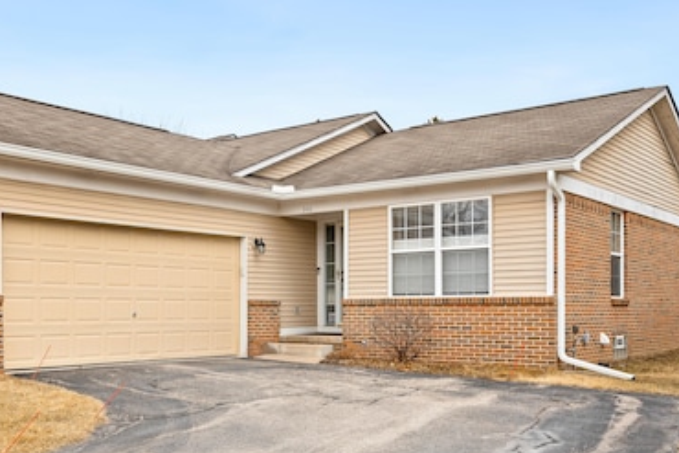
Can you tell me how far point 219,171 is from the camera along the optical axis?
601 inches

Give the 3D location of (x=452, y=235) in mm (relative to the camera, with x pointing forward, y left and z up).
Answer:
(13758, -1902, -170)

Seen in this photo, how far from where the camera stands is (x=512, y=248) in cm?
1314

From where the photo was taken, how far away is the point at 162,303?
13.5m

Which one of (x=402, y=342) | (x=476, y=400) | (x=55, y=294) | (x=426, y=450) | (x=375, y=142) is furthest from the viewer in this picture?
(x=375, y=142)

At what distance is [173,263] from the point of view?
45.0 ft

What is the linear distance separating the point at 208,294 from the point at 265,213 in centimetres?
216

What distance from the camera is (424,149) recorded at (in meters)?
16.1

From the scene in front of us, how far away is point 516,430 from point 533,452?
2.97 ft

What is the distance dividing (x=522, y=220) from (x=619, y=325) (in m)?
3.77

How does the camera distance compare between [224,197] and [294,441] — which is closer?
[294,441]

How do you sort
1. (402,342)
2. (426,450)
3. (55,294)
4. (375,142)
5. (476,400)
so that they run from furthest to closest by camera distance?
(375,142)
(402,342)
(55,294)
(476,400)
(426,450)

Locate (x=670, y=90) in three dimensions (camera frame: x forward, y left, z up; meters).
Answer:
(16.72, -6.54, 2.68)

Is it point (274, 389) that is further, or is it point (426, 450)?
point (274, 389)

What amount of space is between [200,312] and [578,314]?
21.4 ft

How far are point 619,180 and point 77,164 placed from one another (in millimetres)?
10028

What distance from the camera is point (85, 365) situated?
11.9m

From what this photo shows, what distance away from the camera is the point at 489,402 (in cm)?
956

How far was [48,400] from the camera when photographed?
8.70m

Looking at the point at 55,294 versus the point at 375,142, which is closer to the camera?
the point at 55,294

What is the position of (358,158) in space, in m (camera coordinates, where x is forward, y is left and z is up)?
(17.02, -0.38, 1.44)

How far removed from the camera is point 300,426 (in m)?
7.90

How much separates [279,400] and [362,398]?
3.40ft
